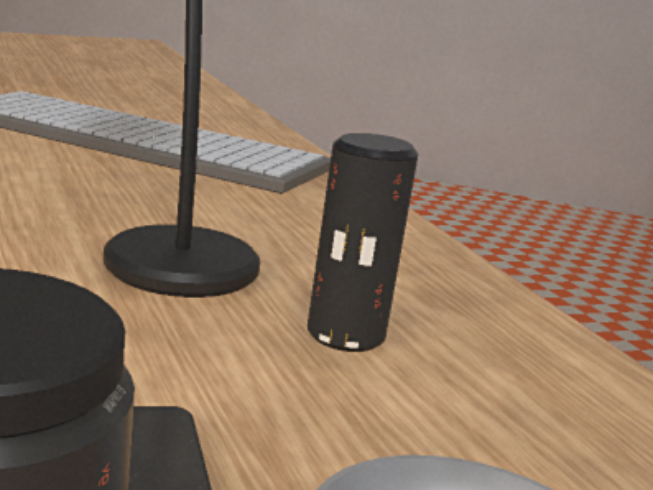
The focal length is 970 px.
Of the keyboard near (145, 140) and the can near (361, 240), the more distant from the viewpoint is the keyboard.
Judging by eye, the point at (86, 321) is 26.3 centimeters from the camera.
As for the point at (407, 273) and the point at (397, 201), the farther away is the point at (407, 273).
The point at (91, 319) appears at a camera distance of 26.4 centimeters.
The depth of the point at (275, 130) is 123.7 centimeters.
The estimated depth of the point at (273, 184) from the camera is 96.6 centimeters.
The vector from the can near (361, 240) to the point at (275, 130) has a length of 65.2 centimeters.
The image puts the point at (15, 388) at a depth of 22.4 centimeters.
